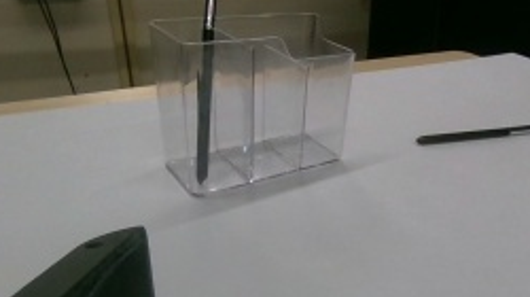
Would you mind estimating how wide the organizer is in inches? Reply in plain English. The organizer: about 5.3 in.
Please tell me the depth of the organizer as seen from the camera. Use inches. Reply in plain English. Approximately 11.9 in.
